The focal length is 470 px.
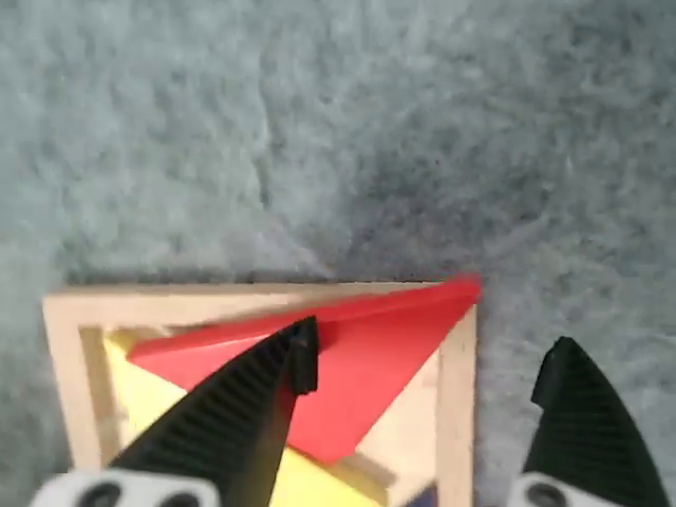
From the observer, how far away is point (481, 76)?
0.116 m

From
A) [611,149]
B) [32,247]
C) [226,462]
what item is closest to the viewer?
[226,462]

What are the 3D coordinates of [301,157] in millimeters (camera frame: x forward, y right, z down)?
(124, -12, -25)

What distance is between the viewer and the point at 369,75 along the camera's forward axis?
11.7 centimetres

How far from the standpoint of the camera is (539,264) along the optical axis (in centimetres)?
12.6

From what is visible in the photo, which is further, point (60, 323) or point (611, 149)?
point (60, 323)

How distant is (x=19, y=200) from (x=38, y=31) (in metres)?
0.046

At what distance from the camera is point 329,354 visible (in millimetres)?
132

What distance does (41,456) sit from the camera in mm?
160

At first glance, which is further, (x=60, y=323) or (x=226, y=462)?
(x=60, y=323)

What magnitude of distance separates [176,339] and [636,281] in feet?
0.415

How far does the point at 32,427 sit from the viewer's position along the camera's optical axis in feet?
0.516

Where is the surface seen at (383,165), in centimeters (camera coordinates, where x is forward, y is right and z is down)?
(12.3, 0.9, -2.3)

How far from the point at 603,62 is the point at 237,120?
3.54 inches

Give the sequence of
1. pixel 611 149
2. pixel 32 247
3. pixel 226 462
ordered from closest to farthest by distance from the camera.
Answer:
pixel 226 462
pixel 611 149
pixel 32 247

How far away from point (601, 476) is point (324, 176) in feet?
0.287

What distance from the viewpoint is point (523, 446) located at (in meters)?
0.141

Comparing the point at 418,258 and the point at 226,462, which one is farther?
the point at 418,258

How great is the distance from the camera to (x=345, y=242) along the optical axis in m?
0.128

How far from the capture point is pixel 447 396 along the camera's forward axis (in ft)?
0.447

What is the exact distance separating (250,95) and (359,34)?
0.031 metres

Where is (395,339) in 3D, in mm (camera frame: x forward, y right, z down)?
(129, 13, 23)

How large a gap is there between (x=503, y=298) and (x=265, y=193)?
2.76 inches
